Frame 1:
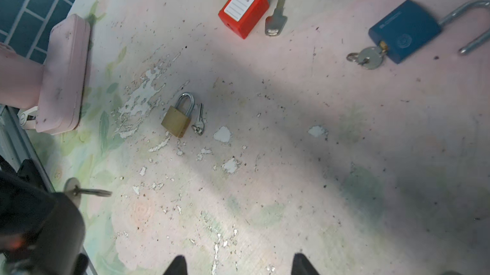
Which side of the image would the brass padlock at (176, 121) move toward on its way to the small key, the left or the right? right
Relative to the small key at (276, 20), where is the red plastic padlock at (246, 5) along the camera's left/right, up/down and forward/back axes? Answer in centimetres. 3 centimetres left, 1 centimetre up and 0 centimetres back
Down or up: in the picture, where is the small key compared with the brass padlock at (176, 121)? up
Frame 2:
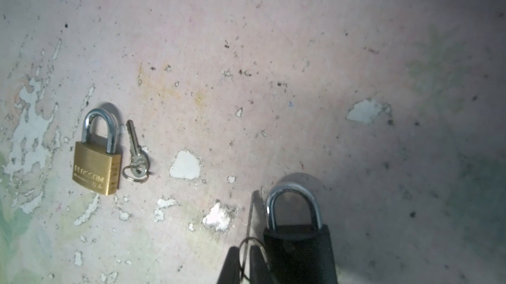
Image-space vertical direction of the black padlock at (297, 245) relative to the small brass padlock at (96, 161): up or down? down
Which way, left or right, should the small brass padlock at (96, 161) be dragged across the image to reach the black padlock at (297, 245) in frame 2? right
